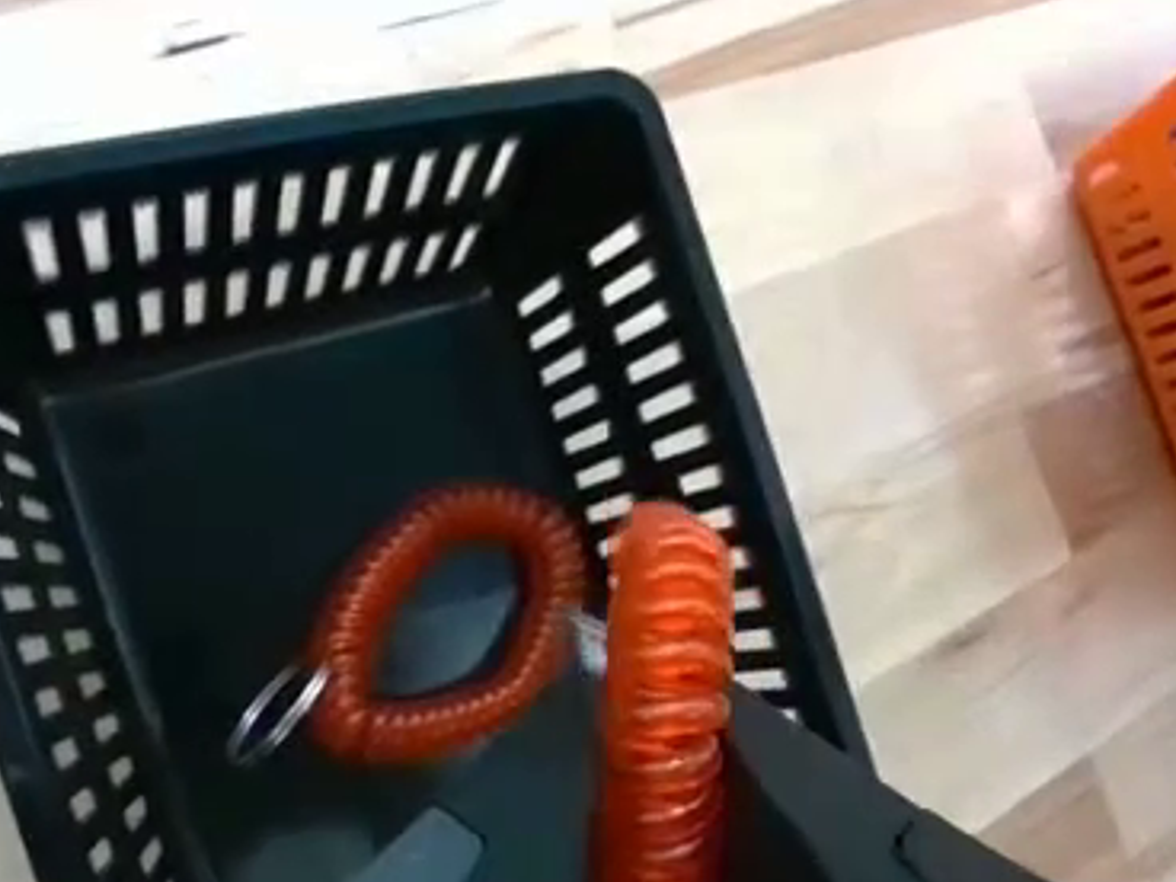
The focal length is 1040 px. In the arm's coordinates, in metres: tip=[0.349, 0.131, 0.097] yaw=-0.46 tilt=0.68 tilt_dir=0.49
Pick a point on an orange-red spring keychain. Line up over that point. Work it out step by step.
Orange-red spring keychain: at (672, 573)
Spot straight below the gripper: (435, 737)
Gap right in the image: about -0.010 m (measured in the arm's xy plane; from this camera angle, the point appears right of the landing spot)
Gap up in the image: about 0.013 m
Image right, in the arm's axes = (cos(yaw), sin(yaw)) = (cos(-0.46), sin(-0.46)) = (0.896, -0.444)
Image up, in the arm's axes = (-sin(yaw), cos(yaw)) = (0.444, 0.896)
Move = gap right * image right + gap up * image up = -0.010 * (0.896, -0.444) + 0.013 * (0.444, 0.896) = (-0.003, 0.016) m
New position = tip + move = (0.349, 0.131) + (-0.003, 0.016) = (0.346, 0.147) m
Distance to move = sqrt((-0.003)^2 + 0.016^2) = 0.016 m
Lined up before moving (within 0.02 m)? 0.016 < 0.02, so yes
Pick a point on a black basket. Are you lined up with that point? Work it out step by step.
Black basket: at (225, 330)
Spot straight below the gripper: (435, 737)
Gap right in the image: about -0.038 m
Gap up in the image: about 0.069 m
Image right, in the arm's axes = (cos(yaw), sin(yaw)) = (cos(-0.46), sin(-0.46)) = (0.896, -0.444)
Image up, in the arm's axes = (-sin(yaw), cos(yaw)) = (0.444, 0.896)
Move = gap right * image right + gap up * image up = -0.038 * (0.896, -0.444) + 0.069 * (0.444, 0.896) = (-0.003, 0.079) m
New position = tip + move = (0.349, 0.131) + (-0.003, 0.079) = (0.346, 0.210) m
Distance to move = sqrt((-0.003)^2 + 0.079^2) = 0.079 m
Lined up (within 0.02 m)? 0.079 >= 0.02, so no
